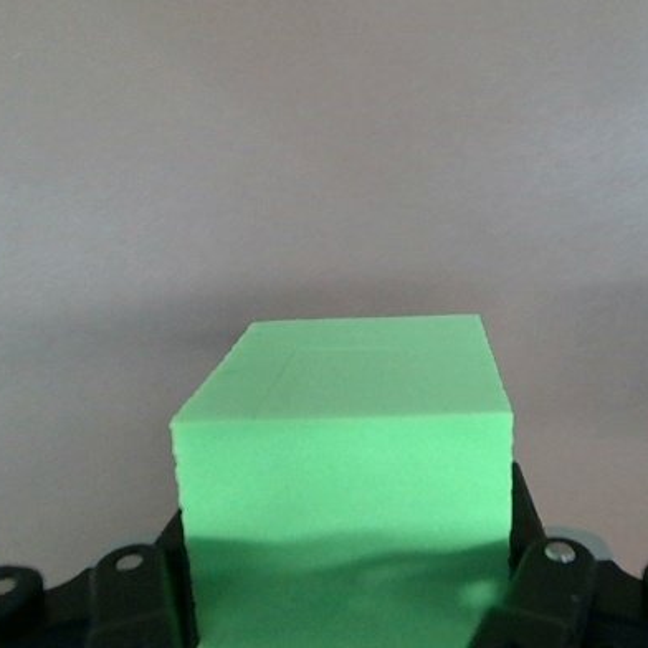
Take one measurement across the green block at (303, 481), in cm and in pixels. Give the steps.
True span ~ 6.0 cm
Edge pixels: (179, 481), (509, 481)
Span in the image = 509 - 179 = 330 px
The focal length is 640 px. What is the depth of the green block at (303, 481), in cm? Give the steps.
Distance = focal length * true span / span in the image = 640 * 6.0 / 330 = 11.6 cm
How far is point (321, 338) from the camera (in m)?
0.168
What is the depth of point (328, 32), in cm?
32.0
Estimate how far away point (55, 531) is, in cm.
33.5
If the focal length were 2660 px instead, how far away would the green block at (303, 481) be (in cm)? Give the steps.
Distance = focal length * true span / span in the image = 2660 * 6.0 / 330 = 48.4 cm
